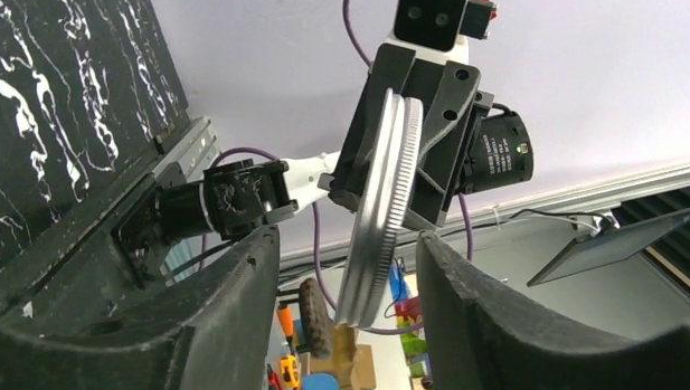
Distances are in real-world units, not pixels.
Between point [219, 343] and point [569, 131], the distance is 34.4 inches.
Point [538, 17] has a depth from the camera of 29.7 inches.
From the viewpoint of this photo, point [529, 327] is 2.9 inches away.
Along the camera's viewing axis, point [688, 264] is 135.5 inches out.
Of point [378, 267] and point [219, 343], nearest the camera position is point [219, 343].
